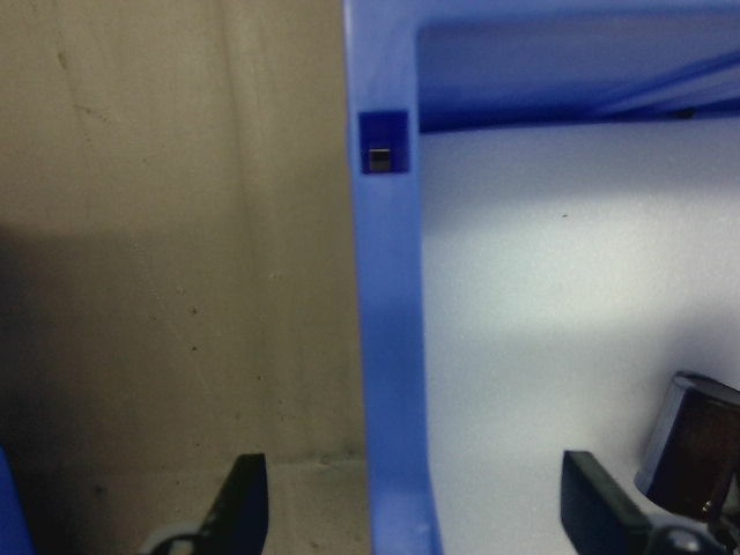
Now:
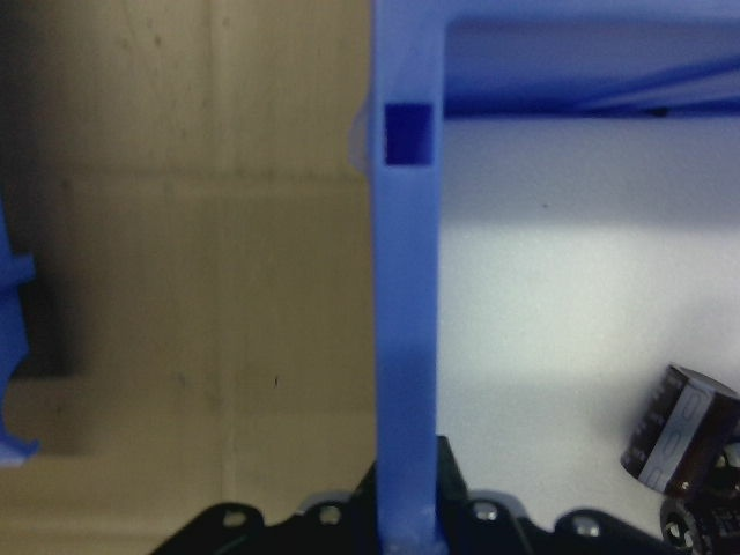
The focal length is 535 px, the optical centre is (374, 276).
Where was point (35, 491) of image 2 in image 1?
out of view
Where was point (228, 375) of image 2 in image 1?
out of view
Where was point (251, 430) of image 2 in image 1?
out of view
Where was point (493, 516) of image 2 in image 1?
on the gripper
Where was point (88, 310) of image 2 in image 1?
out of view
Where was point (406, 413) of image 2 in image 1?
moved
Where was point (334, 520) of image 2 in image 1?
on the gripper
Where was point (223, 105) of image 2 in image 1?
[285, 394]
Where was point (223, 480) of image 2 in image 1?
out of view
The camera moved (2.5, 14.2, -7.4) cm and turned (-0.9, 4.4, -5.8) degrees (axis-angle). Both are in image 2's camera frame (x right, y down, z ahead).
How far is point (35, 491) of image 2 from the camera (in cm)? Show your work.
Same point in image 1: out of view, so can't triangulate
Estimated depth ≈ 35.5 cm
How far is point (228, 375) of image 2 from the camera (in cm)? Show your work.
Same point in image 1: out of view, so can't triangulate
Estimated depth ≈ 34.4 cm
